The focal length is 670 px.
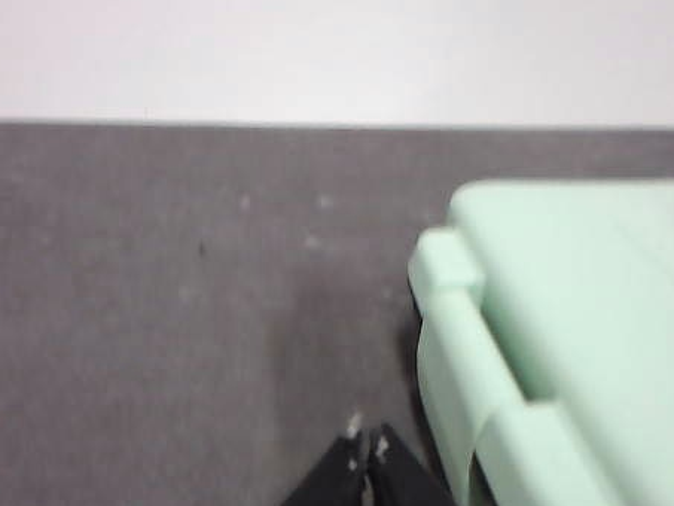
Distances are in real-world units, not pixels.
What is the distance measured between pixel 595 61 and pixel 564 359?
0.589m

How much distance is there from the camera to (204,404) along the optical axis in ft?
1.060

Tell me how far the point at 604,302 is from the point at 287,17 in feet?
1.650

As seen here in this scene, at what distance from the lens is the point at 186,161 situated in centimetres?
60.8

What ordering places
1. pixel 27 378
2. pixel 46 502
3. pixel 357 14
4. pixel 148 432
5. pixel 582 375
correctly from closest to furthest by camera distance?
pixel 582 375
pixel 46 502
pixel 148 432
pixel 27 378
pixel 357 14

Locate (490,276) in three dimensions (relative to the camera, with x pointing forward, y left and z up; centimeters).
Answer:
(27.6, -6.3, -1.0)

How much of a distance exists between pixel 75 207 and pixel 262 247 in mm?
152

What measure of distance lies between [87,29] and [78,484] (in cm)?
49.1

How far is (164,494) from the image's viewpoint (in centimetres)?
27.4

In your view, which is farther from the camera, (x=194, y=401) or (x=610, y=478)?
(x=194, y=401)

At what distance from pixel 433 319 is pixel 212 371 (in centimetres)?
13.1

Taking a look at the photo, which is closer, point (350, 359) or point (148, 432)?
point (148, 432)

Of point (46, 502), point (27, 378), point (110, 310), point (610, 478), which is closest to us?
point (610, 478)

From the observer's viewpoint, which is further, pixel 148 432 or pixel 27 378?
pixel 27 378

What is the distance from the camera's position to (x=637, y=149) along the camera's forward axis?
2.210ft

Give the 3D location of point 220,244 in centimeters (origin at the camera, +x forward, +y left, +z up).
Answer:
(46.9, 8.0, 0.5)

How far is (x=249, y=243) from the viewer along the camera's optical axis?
474 mm

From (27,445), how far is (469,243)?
0.695ft

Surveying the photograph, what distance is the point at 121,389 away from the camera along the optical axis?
33.0 centimetres

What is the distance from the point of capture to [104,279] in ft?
1.385

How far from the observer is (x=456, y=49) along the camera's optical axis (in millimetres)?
696

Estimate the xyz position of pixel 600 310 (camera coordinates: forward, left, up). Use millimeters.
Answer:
(242, -96, -21)

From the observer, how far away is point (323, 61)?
0.686 meters
